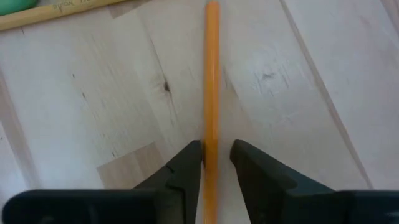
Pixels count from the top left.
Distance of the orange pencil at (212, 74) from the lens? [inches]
Roughly 3.5in.
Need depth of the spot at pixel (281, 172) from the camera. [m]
Roughly 0.060m.
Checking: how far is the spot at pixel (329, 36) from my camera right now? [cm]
Roughly 8.7cm.
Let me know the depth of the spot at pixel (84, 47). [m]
Roughly 0.091m.
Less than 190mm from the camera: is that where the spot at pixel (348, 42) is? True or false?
True.
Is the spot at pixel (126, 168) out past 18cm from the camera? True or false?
False.
